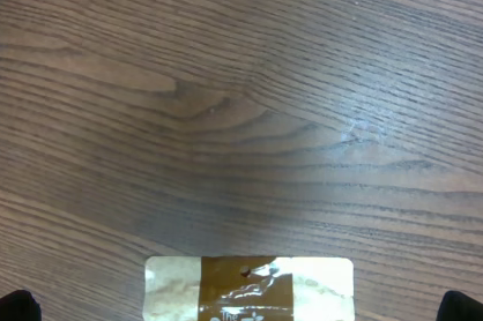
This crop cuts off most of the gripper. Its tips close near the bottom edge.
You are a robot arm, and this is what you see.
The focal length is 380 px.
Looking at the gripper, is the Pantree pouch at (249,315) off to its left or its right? Right
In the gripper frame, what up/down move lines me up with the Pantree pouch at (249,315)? 13.5 cm down
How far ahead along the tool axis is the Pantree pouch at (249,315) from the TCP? Roughly 12.9 cm
